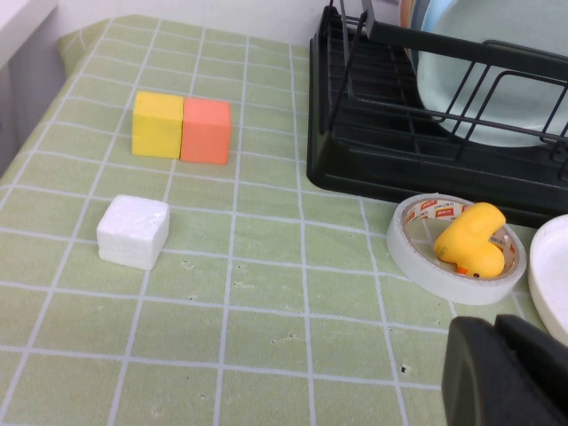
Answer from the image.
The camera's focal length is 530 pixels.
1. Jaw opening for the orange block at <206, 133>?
About 36 millimetres.
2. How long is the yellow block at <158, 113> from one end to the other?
About 50 millimetres.
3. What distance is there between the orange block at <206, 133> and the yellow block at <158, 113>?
About 39 millimetres.
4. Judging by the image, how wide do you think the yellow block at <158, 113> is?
About 36 millimetres.
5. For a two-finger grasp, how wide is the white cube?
About 44 millimetres.
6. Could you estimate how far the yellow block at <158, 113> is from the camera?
About 413 millimetres.
